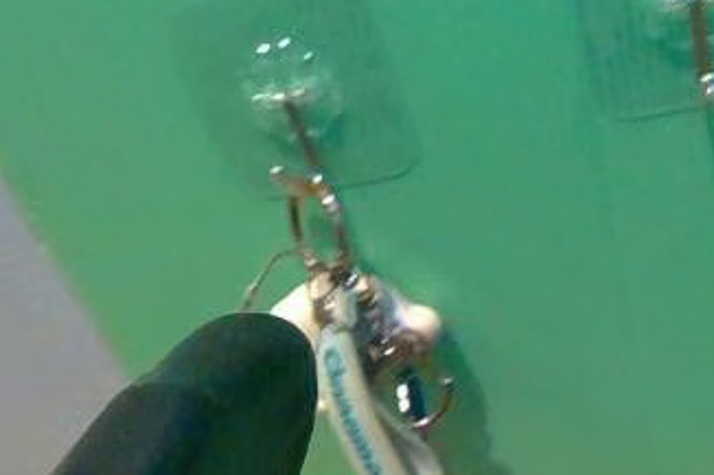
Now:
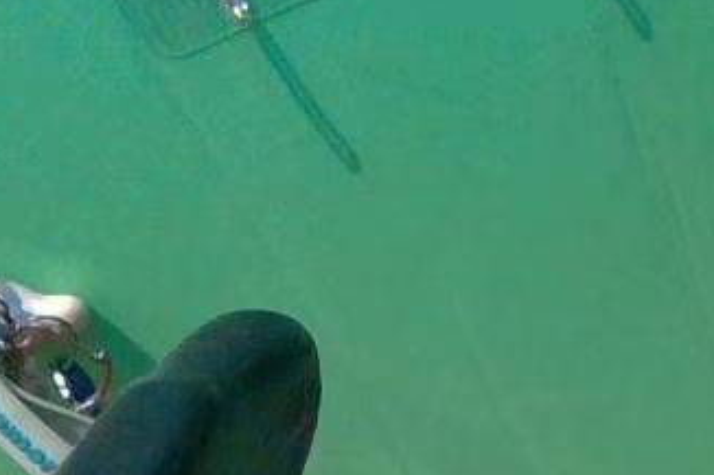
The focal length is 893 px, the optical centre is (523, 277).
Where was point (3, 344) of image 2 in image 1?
[373, 351]
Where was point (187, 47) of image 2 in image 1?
[635, 111]
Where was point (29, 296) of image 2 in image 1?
[400, 304]
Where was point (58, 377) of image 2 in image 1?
[401, 389]
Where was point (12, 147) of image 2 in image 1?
[435, 163]
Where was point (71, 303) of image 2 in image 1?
[431, 318]
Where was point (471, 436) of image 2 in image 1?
out of view
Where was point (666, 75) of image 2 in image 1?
out of view
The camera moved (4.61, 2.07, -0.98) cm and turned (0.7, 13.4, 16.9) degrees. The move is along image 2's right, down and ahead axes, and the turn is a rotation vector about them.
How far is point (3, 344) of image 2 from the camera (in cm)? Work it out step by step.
Same point in image 1: (373, 351)
Lens distortion: small
Corrected for the turn = (373, 351) rotated by (-0.7, -13.4, -16.9) degrees = (181, 442)
Parallax in x = 181 − 3 = 178 px
Pixels from centre = 181 − 523 = -342 px
Depth = (focal length × move right − pixels from centre × move ahead) / parallax = (893 × 4.61 − (-342) × (-0.98)) / 178 = (4116.73 − 335.16) / 178 = 3781.57 / 178 = 21.2 cm
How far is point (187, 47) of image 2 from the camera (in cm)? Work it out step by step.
Same point in image 1: (635, 111)
Lens distortion: small
Corrected for the turn = (635, 111) rotated by (-0.7, -13.4, -16.9) degrees = (376, 127)
Parallax in x = 376 − 187 = 189 px
Pixels from centre = 376 − 523 = -147 px
Depth = (focal length × move right − pixels from centre × move ahead) / parallax = (893 × 4.61 − (-147) × (-0.98)) / 189 = (4116.73 − 144.06) / 189 = 3972.67 / 189 = 21.0 cm
